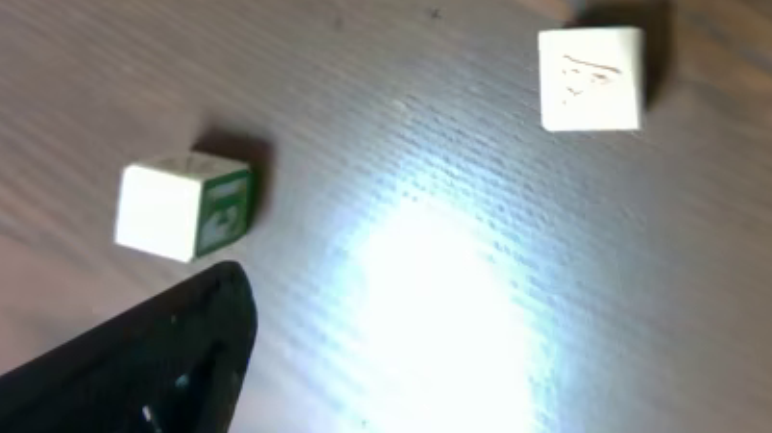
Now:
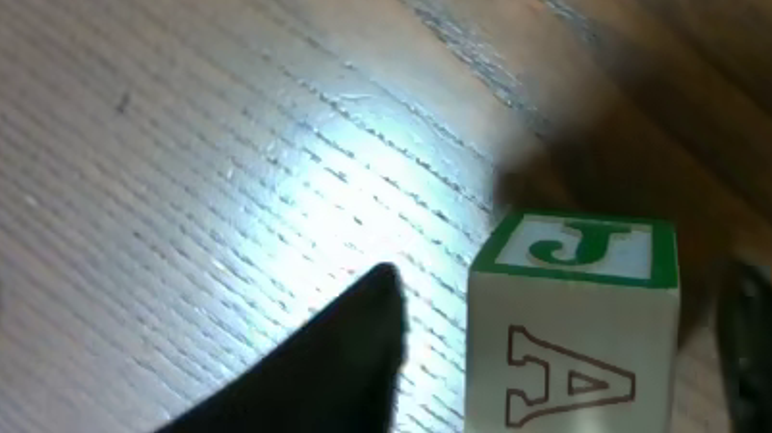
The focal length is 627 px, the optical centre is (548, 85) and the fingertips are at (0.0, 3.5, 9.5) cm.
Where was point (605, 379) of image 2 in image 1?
[606, 74]
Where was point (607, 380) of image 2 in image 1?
[607, 74]
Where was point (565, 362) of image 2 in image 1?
[588, 69]
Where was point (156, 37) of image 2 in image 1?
out of view
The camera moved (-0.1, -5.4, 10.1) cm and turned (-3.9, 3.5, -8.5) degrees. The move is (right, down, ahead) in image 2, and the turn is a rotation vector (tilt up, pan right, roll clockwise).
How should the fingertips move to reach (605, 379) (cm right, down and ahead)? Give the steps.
Match in image 1: (606, 74)
Lens distortion: small
Without the rotation = (606, 74) rotated by (3.9, -3.5, 8.5) degrees = (572, 37)
Shift in y = 37 - 379 = -342 px
Pixels from centre = 37 - 85 = -48 px
Depth = (focal length × move down - pixels from centre × move ahead) / shift = (627 × (-5.4) - (-48) × 10.1) / (-342) = (-3385.8 - (-484.8)) / (-342) = -2901 / (-342) = 8.5 cm
Right of the camera = (x - centre x) × depth / focal length = (605 - 548) × 8.5 / 627 = 0.8 cm
Down from the camera = (y - centre y) × depth / focal length = (379 - 85) × 8.5 / 627 = 4.0 cm
Offset = (right, down, depth) - fingertips = (0.8, 4.0, 8.5) - (0.0, 3.5, 9.5) = (0.8, 0.5, -1.0) cm
Between the fingers? yes
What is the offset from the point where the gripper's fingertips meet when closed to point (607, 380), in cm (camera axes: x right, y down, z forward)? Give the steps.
Match in image 1: (607, 74)
Lens distortion: small
Without the rotation = (607, 74) rotated by (3.9, -3.5, 8.5) degrees = (573, 37)
Shift in y = 37 - 380 = -343 px
Pixels from centre = 37 - 85 = -48 px
Depth = (focal length × move down - pixels from centre × move ahead) / shift = (627 × (-5.4) - (-48) × 10.1) / (-343) = (-3385.8 - (-484.8)) / (-343) = -2901 / (-343) = 8.5 cm
Right of the camera = (x - centre x) × depth / focal length = (607 - 548) × 8.5 / 627 = 0.8 cm
Down from the camera = (y - centre y) × depth / focal length = (380 - 85) × 8.5 / 627 = 4.0 cm
Offset = (right, down, depth) - fingertips = (0.8, 4.0, 8.5) - (0.0, 3.5, 9.5) = (0.8, 0.5, -1.0) cm
Between the fingers? yes
